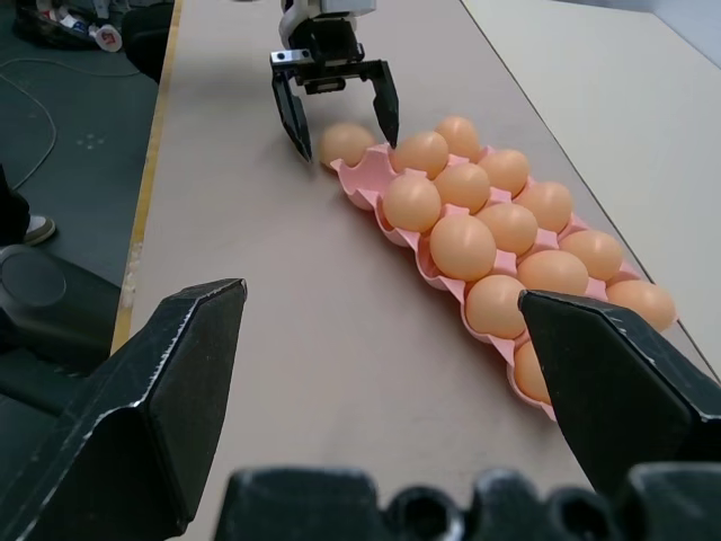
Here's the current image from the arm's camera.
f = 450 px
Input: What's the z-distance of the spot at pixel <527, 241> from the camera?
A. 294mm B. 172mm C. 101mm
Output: A. 294mm
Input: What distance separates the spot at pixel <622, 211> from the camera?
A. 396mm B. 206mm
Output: A. 396mm
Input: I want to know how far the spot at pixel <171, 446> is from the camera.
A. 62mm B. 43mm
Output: A. 62mm
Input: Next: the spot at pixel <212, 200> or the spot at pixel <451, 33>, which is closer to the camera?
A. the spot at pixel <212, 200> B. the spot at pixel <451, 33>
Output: A. the spot at pixel <212, 200>
